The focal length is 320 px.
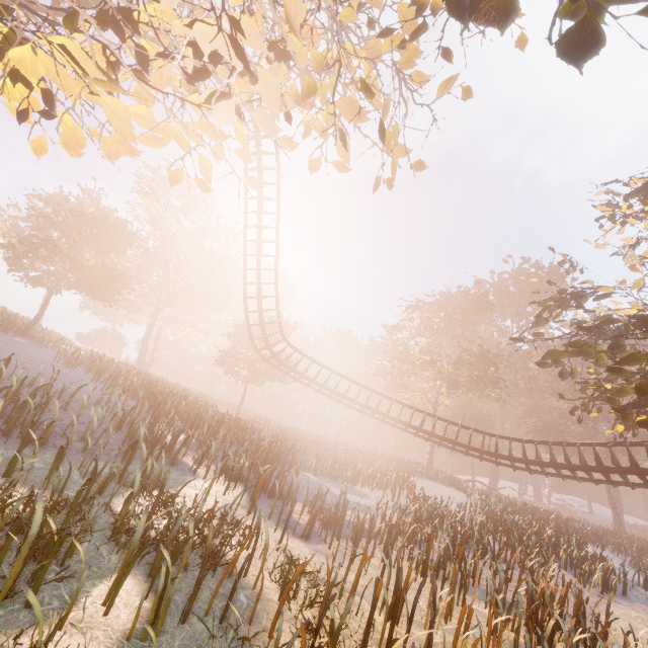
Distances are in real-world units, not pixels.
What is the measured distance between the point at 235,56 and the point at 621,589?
23.5 metres

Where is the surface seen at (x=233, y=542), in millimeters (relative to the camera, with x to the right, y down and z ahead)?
(-1915, 4611, 6848)

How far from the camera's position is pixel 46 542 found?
14.7 ft

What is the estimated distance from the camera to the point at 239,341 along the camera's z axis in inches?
1339

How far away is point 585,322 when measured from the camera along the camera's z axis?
1313cm

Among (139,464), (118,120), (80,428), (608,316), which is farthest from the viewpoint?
(608,316)

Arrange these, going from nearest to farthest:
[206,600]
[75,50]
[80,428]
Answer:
[75,50]
[206,600]
[80,428]

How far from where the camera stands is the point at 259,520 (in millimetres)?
6090

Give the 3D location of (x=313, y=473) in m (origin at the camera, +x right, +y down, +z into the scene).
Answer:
(-0.59, 8.28, 17.97)

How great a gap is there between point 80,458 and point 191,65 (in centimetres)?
845

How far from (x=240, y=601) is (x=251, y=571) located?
95 cm

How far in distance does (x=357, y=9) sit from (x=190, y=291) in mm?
37111

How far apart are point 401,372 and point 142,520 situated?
4142cm

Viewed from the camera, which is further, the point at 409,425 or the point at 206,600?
the point at 409,425

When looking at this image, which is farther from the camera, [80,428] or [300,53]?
[80,428]

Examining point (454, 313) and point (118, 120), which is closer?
point (118, 120)

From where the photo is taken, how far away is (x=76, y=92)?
398 centimetres

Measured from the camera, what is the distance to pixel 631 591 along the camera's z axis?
1486 cm

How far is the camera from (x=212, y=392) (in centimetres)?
5903

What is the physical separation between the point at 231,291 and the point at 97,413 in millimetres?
29454

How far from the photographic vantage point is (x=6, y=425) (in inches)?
295

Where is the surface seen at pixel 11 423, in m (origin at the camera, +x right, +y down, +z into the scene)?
(-6.96, 2.22, 7.21)

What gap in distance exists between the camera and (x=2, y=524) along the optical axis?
4.19m
